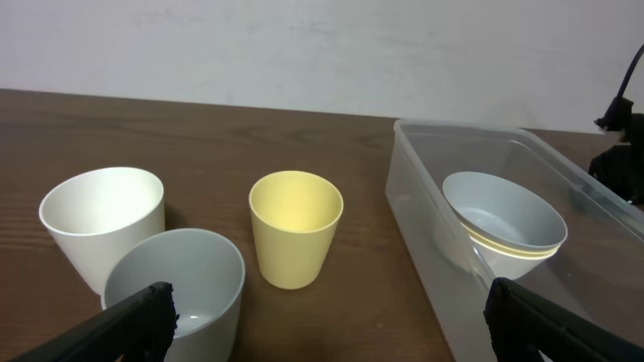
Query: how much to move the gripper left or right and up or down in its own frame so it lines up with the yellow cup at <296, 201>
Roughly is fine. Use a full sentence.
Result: In the gripper's frame, pointing the fingers straight at the yellow cup at <296, 201> calls for a shift of 26 mm left and 77 mm down.
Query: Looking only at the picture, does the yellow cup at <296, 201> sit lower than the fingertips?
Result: No.
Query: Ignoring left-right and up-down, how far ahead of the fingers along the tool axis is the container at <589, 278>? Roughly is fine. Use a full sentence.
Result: Depth-wise, along the approach, the container at <589, 278> lies in front of the fingers by 173 mm.
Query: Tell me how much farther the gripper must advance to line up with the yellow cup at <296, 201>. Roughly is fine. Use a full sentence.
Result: In the gripper's forward direction, the gap from the tips to the yellow cup at <296, 201> measures 192 mm.
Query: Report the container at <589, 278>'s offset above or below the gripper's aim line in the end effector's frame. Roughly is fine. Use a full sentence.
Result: The up/down offset of the container at <589, 278> from the tool axis, in the tool frame, is 152 mm down.
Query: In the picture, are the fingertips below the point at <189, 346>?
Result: No.
